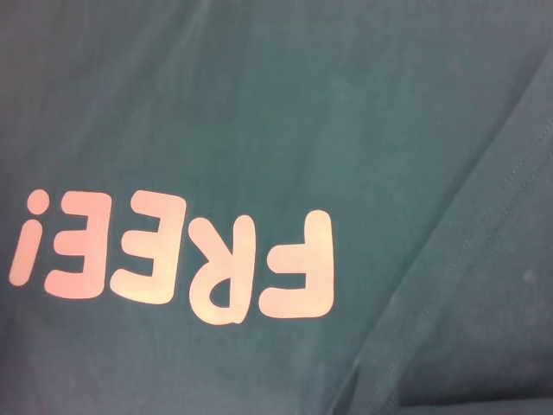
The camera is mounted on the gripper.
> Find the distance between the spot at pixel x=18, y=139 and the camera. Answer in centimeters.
The spot at pixel x=18, y=139 is at a depth of 30.2 centimetres.
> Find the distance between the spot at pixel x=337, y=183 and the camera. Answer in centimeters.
The spot at pixel x=337, y=183 is at a depth of 24.1 centimetres.
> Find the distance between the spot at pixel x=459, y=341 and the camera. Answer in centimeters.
The spot at pixel x=459, y=341 is at a depth of 21.4 centimetres.
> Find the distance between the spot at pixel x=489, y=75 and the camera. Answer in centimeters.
The spot at pixel x=489, y=75 is at a depth of 22.9 centimetres.
